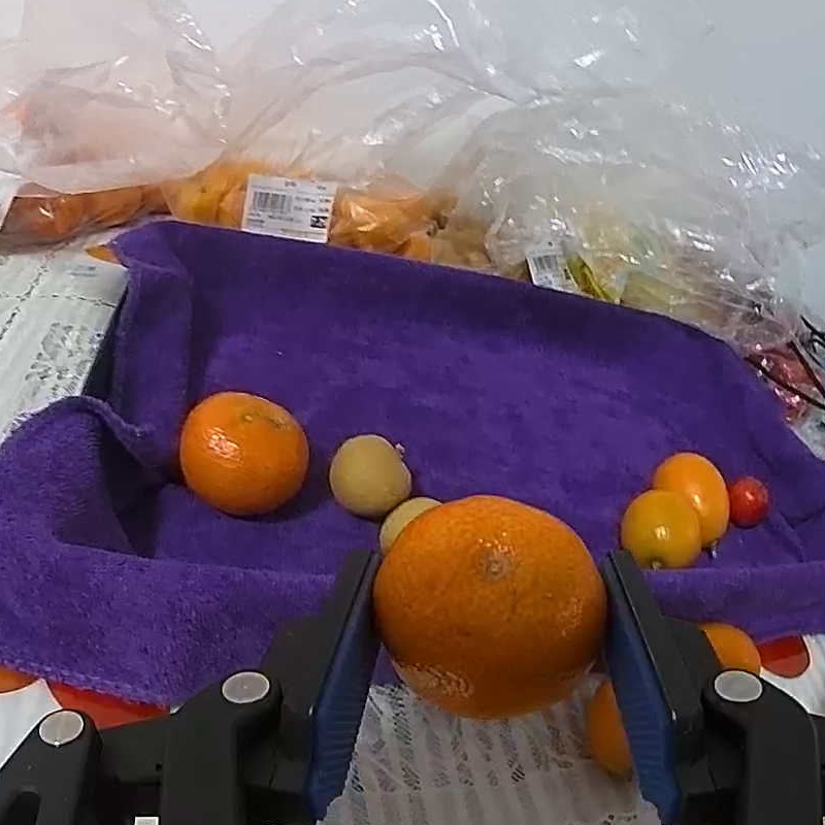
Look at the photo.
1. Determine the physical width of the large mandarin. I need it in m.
Just about 0.039m.
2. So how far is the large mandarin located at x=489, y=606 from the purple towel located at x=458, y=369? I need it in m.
Approximately 0.226m.
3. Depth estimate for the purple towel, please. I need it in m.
Roughly 0.316m from the viewpoint.
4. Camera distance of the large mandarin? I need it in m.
About 0.095m from the camera.
